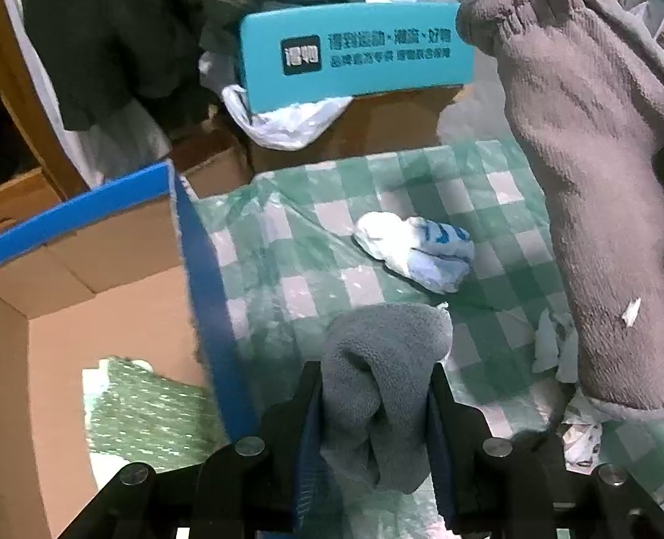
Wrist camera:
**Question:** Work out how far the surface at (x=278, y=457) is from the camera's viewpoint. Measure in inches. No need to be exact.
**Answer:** 3 in or so.

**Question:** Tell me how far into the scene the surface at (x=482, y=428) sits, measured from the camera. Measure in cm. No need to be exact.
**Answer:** Close to 8 cm.

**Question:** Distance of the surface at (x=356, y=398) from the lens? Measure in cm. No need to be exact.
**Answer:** Roughly 9 cm from the viewpoint.

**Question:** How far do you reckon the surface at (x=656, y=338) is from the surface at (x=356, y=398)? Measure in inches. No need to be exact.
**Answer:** Estimated: 4 in.

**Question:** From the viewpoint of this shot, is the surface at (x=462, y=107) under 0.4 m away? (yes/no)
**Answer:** no

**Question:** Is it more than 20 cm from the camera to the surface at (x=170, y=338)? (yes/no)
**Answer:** yes

